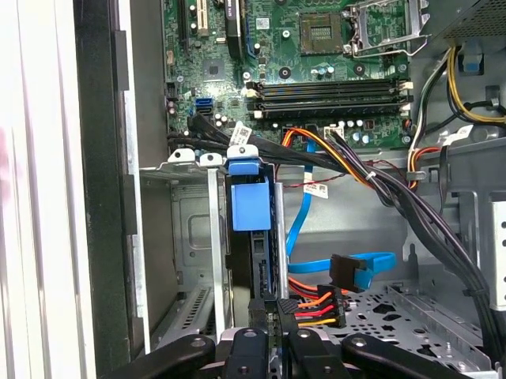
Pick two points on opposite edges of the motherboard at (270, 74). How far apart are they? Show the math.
Real size ≈ 24.4 cm
Edges: (166, 74), (408, 74)
Size in the image = 408 − 166 = 242 px
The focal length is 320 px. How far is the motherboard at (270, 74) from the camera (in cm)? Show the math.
Depth = focal length × real size ÷ size in the image = 320 × 24.4 ÷ 242 = 32.3 cm
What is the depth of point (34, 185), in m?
0.337
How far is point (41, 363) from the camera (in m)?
0.338
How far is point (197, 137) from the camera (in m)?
0.277
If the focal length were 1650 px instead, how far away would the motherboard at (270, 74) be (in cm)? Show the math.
Depth = focal length × real size ÷ size in the image = 1650 × 24.4 ÷ 242 = 166.4 cm
